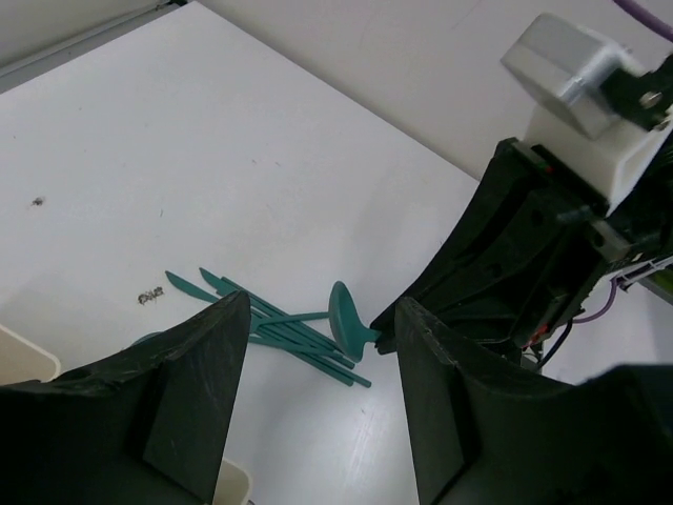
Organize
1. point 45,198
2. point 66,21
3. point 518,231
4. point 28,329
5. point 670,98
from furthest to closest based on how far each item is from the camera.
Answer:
point 66,21, point 45,198, point 28,329, point 518,231, point 670,98

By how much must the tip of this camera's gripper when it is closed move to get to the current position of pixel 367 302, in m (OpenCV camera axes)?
(0.049, 0.047, 0.419)

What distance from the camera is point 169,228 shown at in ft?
1.673

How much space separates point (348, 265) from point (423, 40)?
0.416 m

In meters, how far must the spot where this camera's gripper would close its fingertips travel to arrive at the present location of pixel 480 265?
0.100

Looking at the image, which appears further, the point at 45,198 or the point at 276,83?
the point at 276,83

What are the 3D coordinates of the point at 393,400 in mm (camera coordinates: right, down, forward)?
(70, 177, 506)

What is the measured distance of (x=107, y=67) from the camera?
1.998 ft

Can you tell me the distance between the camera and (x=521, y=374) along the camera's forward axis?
0.078m

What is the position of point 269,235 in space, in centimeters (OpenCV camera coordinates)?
(-9.1, -2.9, 56.4)

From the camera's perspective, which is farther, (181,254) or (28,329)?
(181,254)

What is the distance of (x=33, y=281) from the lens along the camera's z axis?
41.8cm

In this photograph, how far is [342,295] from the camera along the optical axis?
21.3 centimetres

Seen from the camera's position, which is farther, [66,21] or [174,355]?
[66,21]

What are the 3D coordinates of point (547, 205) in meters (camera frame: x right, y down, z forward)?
(0.091, -0.022, 0.177)

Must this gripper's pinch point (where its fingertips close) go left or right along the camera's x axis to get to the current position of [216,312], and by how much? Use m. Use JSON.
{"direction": "left", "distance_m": 0.029}

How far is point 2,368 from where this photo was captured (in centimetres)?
25.5

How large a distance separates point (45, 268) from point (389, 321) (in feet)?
1.276

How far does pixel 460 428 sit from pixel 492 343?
0.191 meters

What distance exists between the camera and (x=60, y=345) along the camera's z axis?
15.66 inches

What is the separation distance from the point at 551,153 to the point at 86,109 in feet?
1.928

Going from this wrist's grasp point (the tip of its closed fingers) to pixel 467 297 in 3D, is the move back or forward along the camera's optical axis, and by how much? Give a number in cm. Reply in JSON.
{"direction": "forward", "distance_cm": 6.2}

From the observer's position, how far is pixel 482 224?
0.209 meters

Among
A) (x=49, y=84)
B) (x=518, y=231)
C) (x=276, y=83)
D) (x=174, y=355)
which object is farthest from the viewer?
(x=276, y=83)

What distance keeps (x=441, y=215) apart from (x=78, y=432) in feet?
2.348

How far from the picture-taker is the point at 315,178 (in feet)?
2.156

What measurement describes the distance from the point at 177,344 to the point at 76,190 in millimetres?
491
